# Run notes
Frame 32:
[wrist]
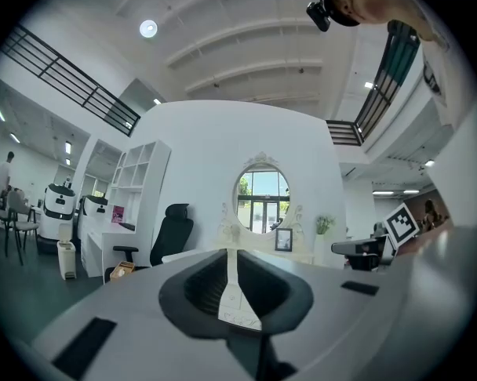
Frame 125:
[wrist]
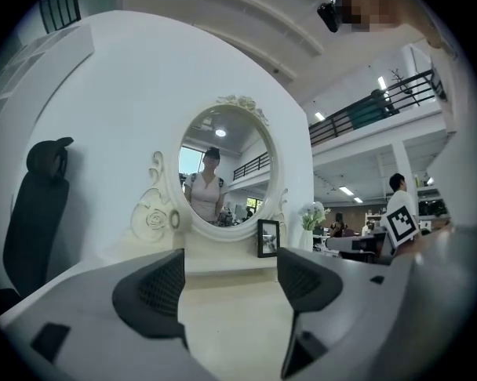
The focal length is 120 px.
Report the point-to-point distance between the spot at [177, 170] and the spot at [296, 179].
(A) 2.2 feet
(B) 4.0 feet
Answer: A
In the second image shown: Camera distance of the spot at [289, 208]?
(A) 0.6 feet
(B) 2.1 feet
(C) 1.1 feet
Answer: B
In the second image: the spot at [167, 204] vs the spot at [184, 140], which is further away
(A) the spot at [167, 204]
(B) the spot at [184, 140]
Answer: B
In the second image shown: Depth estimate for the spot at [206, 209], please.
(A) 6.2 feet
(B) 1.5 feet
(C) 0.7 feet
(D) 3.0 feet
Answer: B
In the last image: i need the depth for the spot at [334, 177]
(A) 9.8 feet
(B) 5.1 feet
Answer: A
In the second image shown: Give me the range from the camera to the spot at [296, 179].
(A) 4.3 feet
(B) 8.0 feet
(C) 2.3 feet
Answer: C
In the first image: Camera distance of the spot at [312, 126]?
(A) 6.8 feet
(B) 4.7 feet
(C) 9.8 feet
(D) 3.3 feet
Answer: D
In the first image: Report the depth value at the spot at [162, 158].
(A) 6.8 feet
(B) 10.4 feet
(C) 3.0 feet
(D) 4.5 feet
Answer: D
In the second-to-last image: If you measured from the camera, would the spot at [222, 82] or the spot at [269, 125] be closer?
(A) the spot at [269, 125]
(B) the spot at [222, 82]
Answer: A
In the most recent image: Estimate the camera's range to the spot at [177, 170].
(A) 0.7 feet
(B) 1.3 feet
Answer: B
